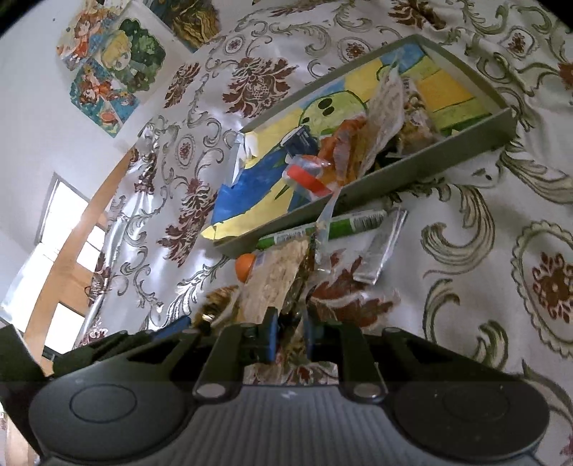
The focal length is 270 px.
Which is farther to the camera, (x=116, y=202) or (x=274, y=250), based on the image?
(x=116, y=202)

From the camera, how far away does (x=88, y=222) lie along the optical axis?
58.0cm

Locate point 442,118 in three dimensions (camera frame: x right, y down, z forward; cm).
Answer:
(15.7, -13.5, 21.7)

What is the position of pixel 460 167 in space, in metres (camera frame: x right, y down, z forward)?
(0.144, -0.069, 0.184)

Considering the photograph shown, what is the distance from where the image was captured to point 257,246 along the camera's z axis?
28.7 centimetres

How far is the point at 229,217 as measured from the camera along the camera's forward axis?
34.7 centimetres

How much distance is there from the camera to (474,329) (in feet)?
0.402

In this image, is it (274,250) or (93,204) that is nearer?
(274,250)

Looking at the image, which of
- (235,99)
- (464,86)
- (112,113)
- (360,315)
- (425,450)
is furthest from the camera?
(112,113)

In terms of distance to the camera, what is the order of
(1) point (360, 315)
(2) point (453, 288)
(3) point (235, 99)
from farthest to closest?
(3) point (235, 99) > (1) point (360, 315) > (2) point (453, 288)

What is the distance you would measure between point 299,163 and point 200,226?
229 millimetres

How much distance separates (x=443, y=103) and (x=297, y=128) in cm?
22.8

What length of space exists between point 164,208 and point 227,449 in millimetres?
559

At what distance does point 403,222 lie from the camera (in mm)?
197

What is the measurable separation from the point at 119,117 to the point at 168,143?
2.239ft

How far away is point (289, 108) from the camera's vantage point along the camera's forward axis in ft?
1.327

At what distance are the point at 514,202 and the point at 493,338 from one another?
0.086m

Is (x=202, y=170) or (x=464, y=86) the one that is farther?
(x=202, y=170)

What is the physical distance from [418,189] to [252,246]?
184 millimetres

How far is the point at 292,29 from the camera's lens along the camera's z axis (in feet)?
1.365

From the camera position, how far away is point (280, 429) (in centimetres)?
4.3

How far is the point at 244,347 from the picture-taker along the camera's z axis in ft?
0.274

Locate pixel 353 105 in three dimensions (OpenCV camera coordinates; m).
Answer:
(0.088, -0.200, 0.324)
